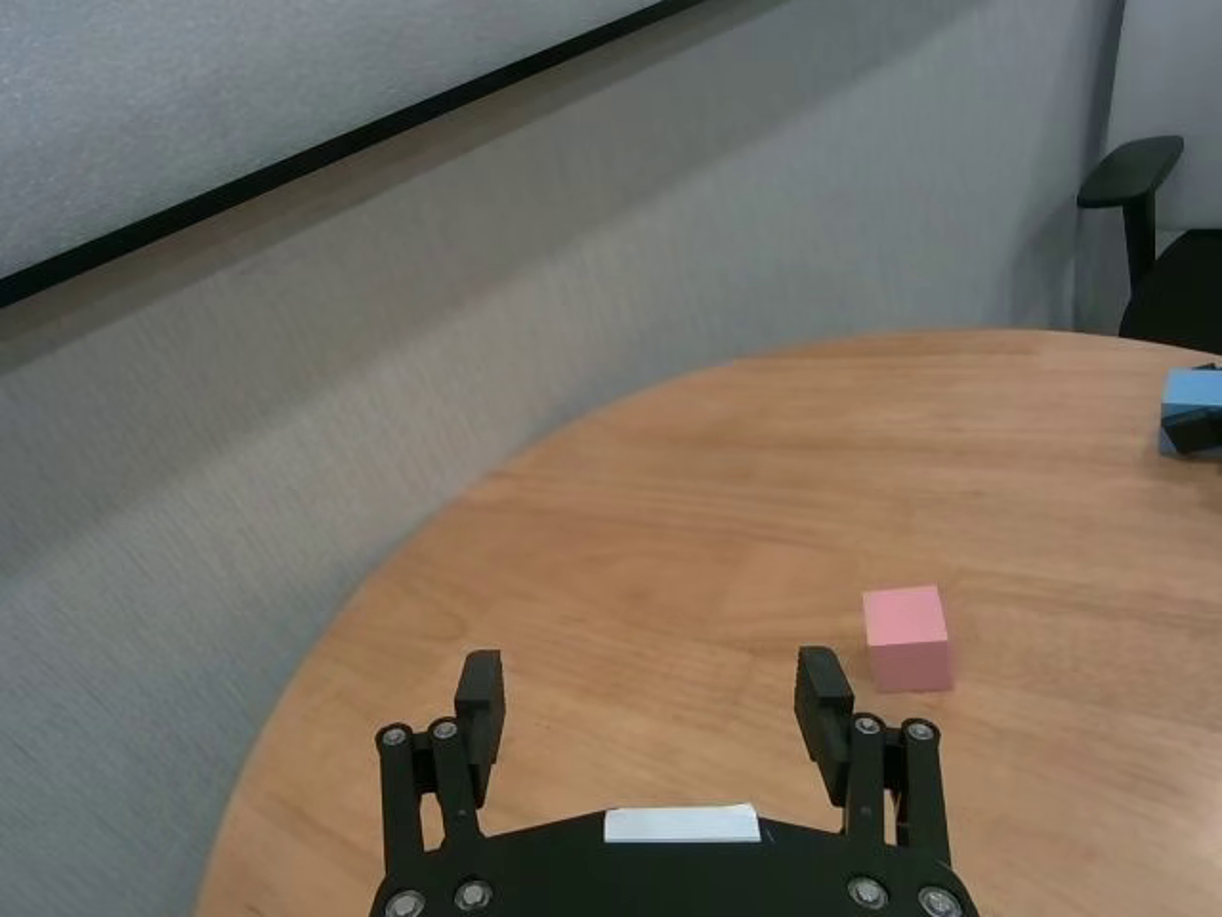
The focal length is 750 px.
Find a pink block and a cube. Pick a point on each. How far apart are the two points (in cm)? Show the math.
Pink block: at (905, 625), depth ≈ 29.9 cm
Cube: at (1190, 430), depth ≈ 34.8 cm
Difference in the image plane ≈ 17.4 cm
Depth difference = 34.8 - 29.9 = 4.9 cm
Straight-line distance = √(difference in the image plane² + depth difference²) = √(17.4² + 4.9²) = 18.1 cm
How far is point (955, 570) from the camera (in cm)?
35.2
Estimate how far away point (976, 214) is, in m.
0.99
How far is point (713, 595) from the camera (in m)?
0.39
